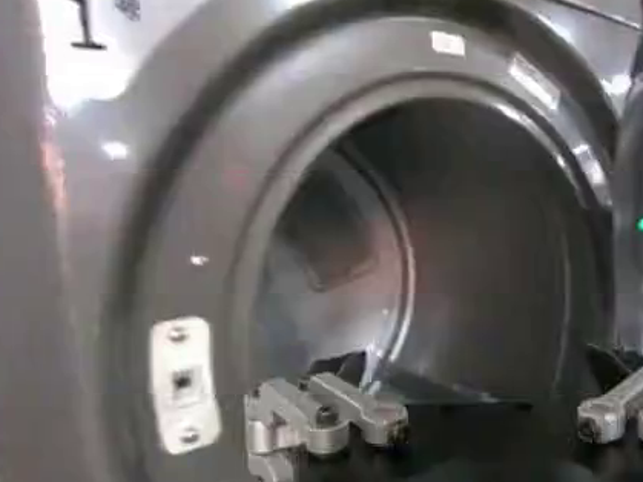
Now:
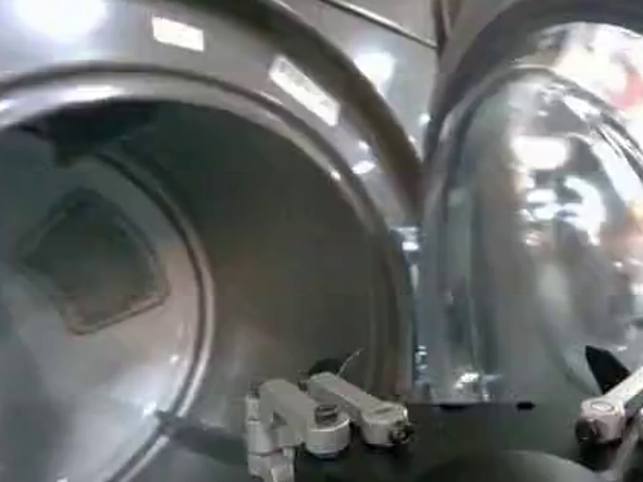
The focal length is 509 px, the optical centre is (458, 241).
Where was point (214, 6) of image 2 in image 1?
[472, 17]
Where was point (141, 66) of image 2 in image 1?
[420, 74]
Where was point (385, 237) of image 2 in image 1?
[597, 212]
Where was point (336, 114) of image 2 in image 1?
[557, 99]
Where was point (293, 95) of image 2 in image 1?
[525, 86]
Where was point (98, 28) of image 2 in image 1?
[394, 47]
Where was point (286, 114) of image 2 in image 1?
[519, 103]
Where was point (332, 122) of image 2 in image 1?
[553, 106]
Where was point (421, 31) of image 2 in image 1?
[630, 14]
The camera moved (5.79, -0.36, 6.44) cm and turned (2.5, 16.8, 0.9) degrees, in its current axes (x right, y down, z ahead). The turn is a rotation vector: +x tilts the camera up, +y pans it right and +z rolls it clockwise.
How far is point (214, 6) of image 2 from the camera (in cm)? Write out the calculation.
Match in image 1: (472, 17)
Lens distortion: small
With the camera's turn undone = (472, 17) rotated by (-2.5, -16.8, -0.9) degrees = (317, 37)
Disparity in x = 317 − 214 = 103 px
Pixels from centre = 317 − 458 = -141 px
Depth = (focal length × move right − pixels from centre × move ahead) ÷ disparity = (509 × 5.79 − (-141) × 6.44) ÷ 103 = (2947.11 − (-908.04)) ÷ 103 = 3855.15 ÷ 103 = 37.4 cm
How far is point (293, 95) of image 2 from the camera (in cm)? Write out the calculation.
Match in image 1: (525, 86)
Lens distortion: small
With the camera's turn undone = (525, 86) rotated by (-2.5, -16.8, -0.9) degrees = (372, 110)
Disparity in x = 372 − 293 = 79 px
Pixels from centre = 372 − 458 = -86 px
Depth = (focal length × move right − pixels from centre × move ahead) ÷ disparity = (509 × 5.79 − (-86) × 6.44) ÷ 79 = (2947.11 − (-553.84)) ÷ 79 = 3500.95 ÷ 79 = 44.3 cm
